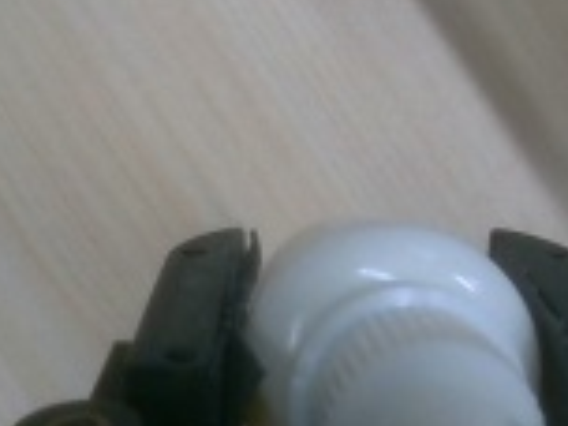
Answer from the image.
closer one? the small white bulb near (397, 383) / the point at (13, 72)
Of the small white bulb near (397, 383) and the point at (13, 72), the shallower in depth is the small white bulb near (397, 383).
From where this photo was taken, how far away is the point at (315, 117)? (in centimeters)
From where the picture was taken, the point at (315, 117) is about 19.5 cm away.
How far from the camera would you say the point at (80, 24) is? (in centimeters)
In camera coordinates, the point at (80, 24) has a depth of 19.3 cm.
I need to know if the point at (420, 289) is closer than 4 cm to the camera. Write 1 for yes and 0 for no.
0
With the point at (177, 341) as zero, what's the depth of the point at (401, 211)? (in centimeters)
In this image, the point at (401, 211) is behind the point at (177, 341) by roughly 11.8 cm.
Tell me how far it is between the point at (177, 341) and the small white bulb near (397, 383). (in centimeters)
The estimated distance from the small white bulb near (397, 383) to the point at (177, 341) is 2.2 cm.
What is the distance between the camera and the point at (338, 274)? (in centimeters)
Looking through the camera, the point at (338, 274) is about 8.5 cm away.
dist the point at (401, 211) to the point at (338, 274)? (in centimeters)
Going straight from the point at (401, 211) to the point at (338, 274) covers 11.3 cm.
